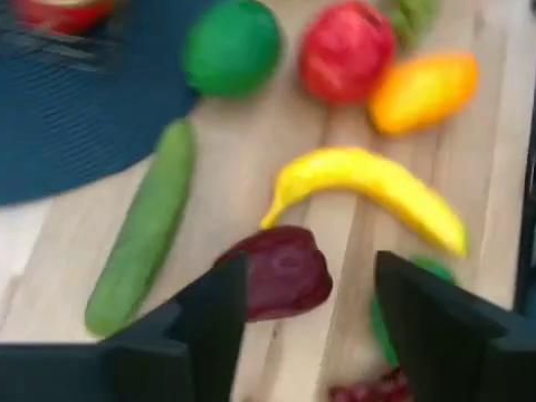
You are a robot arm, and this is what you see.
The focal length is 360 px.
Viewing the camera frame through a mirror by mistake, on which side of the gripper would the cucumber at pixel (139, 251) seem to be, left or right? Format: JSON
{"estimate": "right"}
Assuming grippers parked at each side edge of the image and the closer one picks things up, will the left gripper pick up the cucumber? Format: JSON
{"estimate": "yes"}
